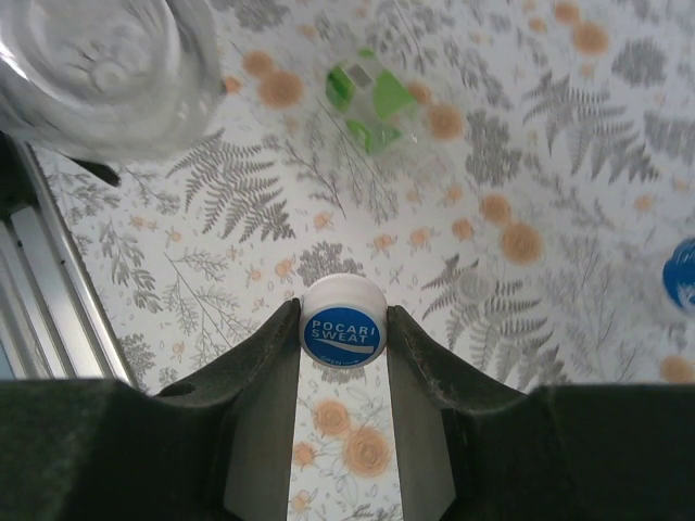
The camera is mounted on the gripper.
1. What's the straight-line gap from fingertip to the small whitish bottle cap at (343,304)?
18mm
